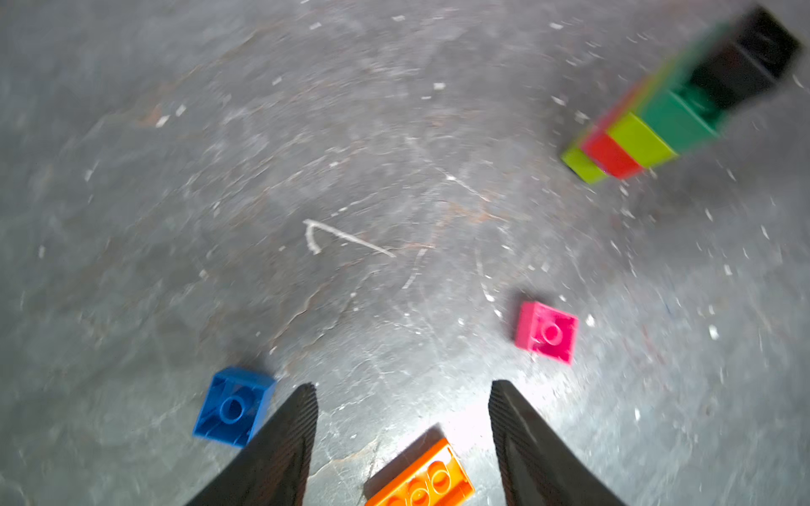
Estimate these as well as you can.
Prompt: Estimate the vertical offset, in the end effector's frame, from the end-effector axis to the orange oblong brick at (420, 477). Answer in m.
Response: down 0.120m

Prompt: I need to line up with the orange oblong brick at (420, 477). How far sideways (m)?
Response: right 0.011m

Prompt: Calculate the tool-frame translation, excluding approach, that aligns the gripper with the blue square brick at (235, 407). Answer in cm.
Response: left 10.0cm and down 7.0cm

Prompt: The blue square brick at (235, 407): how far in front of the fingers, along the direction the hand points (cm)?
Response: 4.6cm

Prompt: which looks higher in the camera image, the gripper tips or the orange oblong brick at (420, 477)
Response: the gripper tips

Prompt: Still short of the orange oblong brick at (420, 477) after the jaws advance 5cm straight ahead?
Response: no

